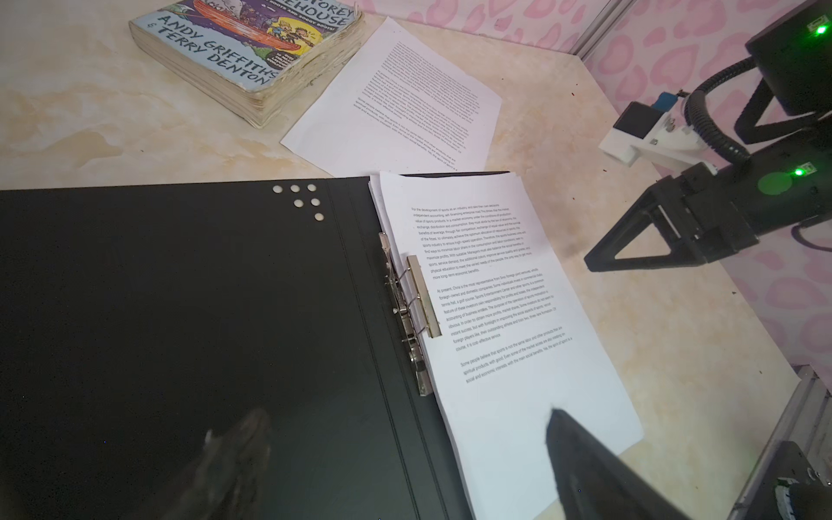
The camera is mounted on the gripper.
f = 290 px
What's the remaining forward stroke to the black folder, in millimetres? No need to be exact. Write numbers in words.
one hundred nine millimetres
What is the projected distance from the fingertips to the metal spine clip along the approach direction, in millimetres? No need to be exact. Write numbers in words.
one hundred forty-six millimetres
Is the metal spine clip within 27 millimetres of the gripper's line of approach?
no
